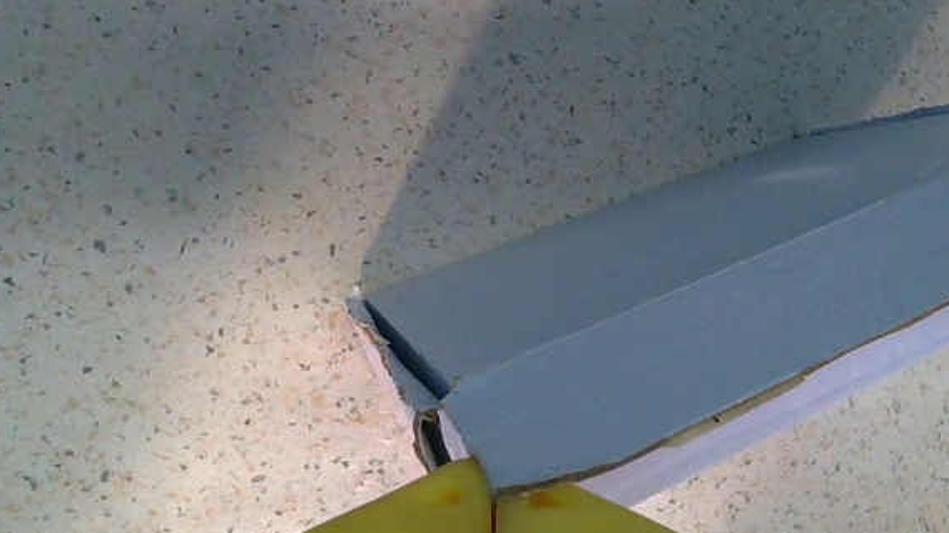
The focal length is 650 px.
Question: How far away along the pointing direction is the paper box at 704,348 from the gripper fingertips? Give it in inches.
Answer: I'd say 0.7 inches.

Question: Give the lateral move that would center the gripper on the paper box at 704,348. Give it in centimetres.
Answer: My estimate is 3.3 centimetres right.

